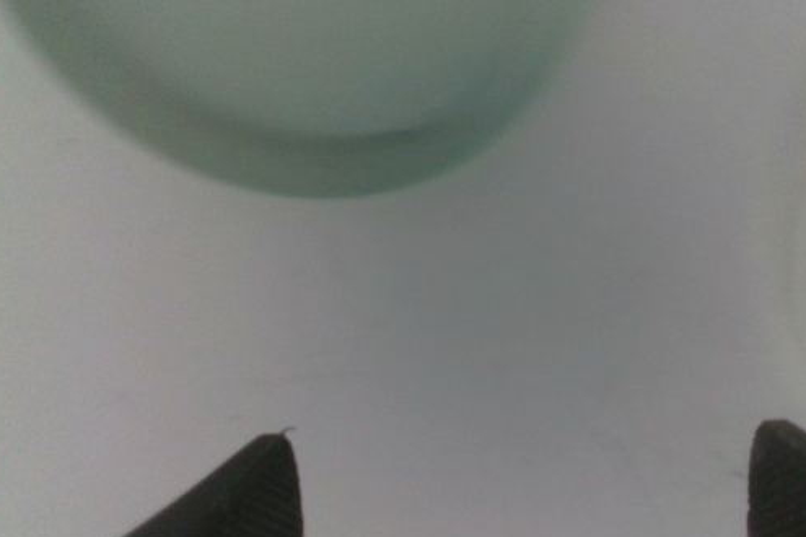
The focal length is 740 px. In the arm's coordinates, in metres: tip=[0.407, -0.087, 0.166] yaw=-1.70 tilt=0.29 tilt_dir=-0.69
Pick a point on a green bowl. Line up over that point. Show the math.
Green bowl: at (306, 82)
Spot straight below the gripper: (453, 323)
Offset right in the image: about -0.043 m
Offset up in the image: about 0.084 m
Image right, in the arm's axes = (cos(yaw), sin(yaw)) = (cos(-1.70), sin(-1.70)) = (-0.129, -0.992)
Image up, in the arm's axes = (-sin(yaw), cos(yaw)) = (0.992, -0.129)
Move = offset right * image right + offset up * image up = -0.043 * (-0.129, -0.992) + 0.084 * (0.992, -0.129) = (0.089, 0.032) m
New position = tip + move = (0.407, -0.087) + (0.089, 0.032) = (0.496, -0.055) m
Distance to move = sqrt(0.089^2 + 0.032^2) = 0.095 m
Lined up before moving (within 0.02 m)? 0.095 >= 0.02, so no
